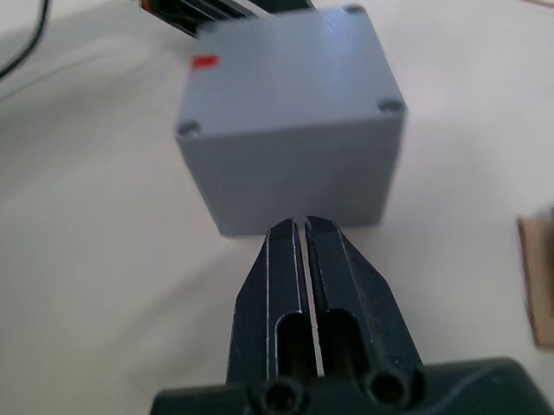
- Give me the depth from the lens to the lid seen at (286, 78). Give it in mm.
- Around 102 millimetres.
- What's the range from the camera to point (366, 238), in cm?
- 13 centimetres.
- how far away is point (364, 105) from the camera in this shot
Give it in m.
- Maybe 0.09 metres.
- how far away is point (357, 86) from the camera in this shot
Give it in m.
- The camera is 0.10 metres from point (357, 86).
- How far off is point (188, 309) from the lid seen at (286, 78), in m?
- My estimate is 0.08 metres.
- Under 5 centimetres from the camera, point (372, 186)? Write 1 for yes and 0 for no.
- 0
